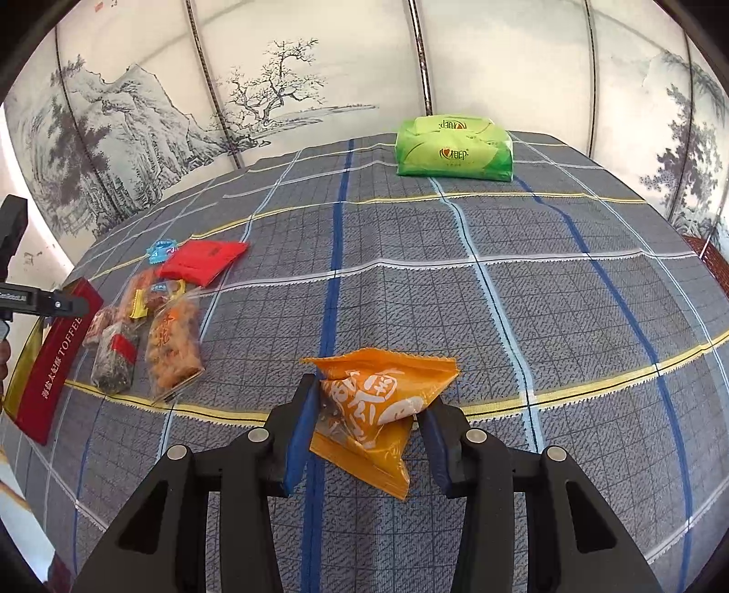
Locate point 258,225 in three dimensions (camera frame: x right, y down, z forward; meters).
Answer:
(-0.117, -0.092, 0.282)

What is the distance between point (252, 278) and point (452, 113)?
591 mm

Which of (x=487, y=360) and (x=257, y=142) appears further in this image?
(x=257, y=142)

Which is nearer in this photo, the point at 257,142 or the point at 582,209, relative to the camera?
the point at 582,209

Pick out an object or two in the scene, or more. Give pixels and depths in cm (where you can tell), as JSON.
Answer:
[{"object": "checked tablecloth", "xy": [410, 256], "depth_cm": 20.1}, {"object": "tin", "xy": [55, 356]}, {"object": "orange snack bag", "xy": [383, 402], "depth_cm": 9.0}, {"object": "green tissue pack", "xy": [454, 148], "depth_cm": 25.8}]

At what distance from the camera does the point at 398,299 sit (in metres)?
0.174

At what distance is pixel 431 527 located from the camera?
0.088 metres

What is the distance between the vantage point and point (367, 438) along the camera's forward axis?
0.090 m

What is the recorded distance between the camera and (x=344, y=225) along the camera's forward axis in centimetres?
24.5

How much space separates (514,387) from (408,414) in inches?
2.69

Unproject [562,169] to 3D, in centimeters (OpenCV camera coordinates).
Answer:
(28.1, -20.0, 29.0)

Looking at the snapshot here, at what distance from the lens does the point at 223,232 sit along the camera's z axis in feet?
0.958

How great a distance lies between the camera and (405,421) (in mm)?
93

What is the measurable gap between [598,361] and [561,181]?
264mm

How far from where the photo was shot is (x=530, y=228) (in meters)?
0.205

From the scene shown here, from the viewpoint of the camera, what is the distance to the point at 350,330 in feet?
0.539

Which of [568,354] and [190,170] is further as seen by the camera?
[190,170]

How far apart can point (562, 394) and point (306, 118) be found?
69.0 centimetres
